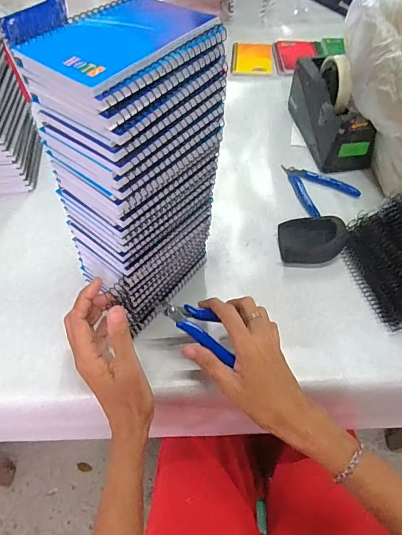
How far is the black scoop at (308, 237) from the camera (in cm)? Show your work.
Edge pixels: (277, 239), (347, 239)
Actual span across the view ≈ 9.2 cm
Span in pixels = 347 - 277 = 70 px
Focal length ≈ 390 px
Depth = focal length · actual span / span in pixels = 390 · 9.2 / 70 = 51.3 cm
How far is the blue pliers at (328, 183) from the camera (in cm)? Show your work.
Edge pixels: (282, 168), (360, 192)
Actual span across the view ≈ 12.5 cm
Span in pixels = √((360 - 282)² + (192 - 168)²) = 82 px
Depth = focal length · actual span / span in pixels = 390 · 12.5 / 82 = 59.5 cm
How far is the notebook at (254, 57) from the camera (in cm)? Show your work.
Edge pixels: (231, 59), (273, 59)
Actual span across the view ≈ 8.8 cm
Span in pixels = 273 - 231 = 42 px
Depth = focal length · actual span / span in pixels = 390 · 8.8 / 42 = 81.7 cm
